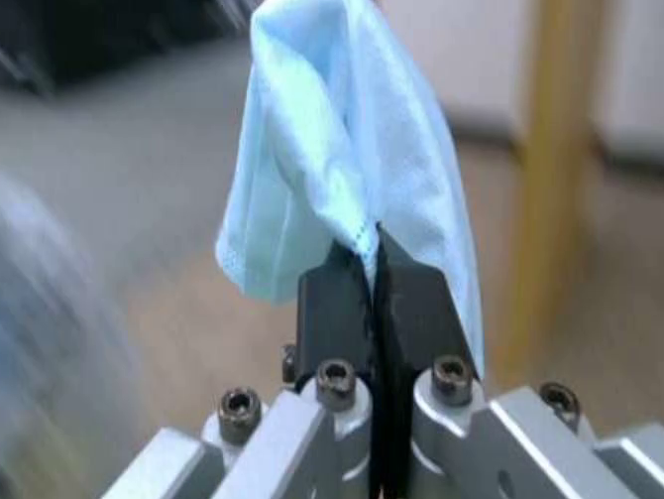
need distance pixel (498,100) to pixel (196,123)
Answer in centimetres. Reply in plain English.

Around 89.8cm.

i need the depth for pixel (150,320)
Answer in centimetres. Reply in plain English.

Depth: 73.4cm.

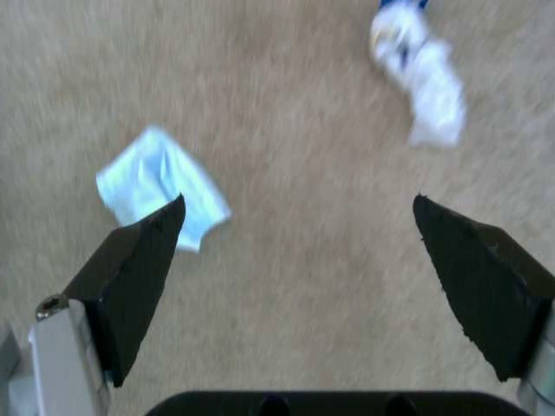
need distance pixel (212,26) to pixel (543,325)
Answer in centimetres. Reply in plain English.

Around 36.1cm.

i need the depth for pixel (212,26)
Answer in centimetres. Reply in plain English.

Depth: 34.0cm.

